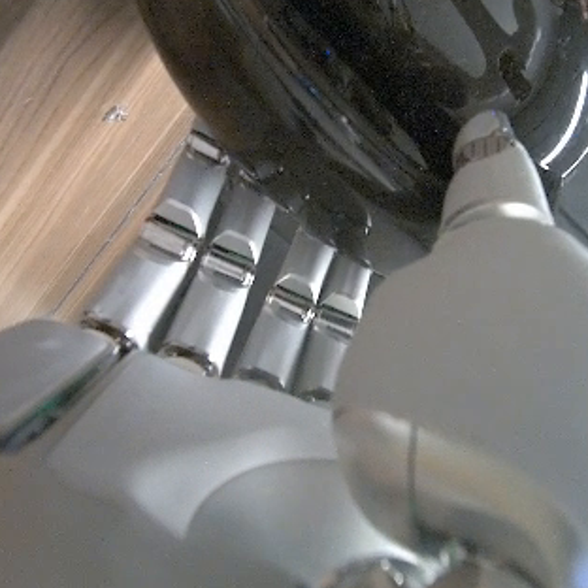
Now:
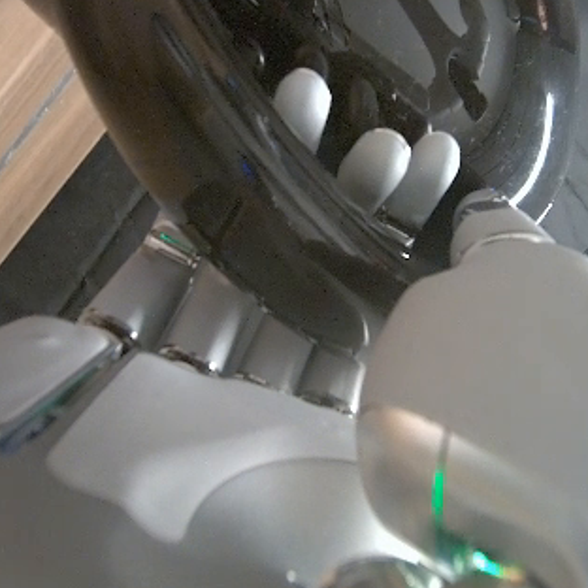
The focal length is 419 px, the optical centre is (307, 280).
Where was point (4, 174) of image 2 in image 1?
[126, 223]
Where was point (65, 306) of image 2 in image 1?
hidden
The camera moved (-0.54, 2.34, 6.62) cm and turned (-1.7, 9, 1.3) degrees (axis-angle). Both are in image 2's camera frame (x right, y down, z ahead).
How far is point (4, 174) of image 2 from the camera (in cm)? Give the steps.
Same point in image 1: (126, 223)
Lens distortion: small, but non-square pixels can throw off triangulation
Depth by eye ≈ 43.2 cm
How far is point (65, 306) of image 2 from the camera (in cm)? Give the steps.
Same point in image 1: hidden, so can't triangulate
Depth by eye ≈ 72.3 cm
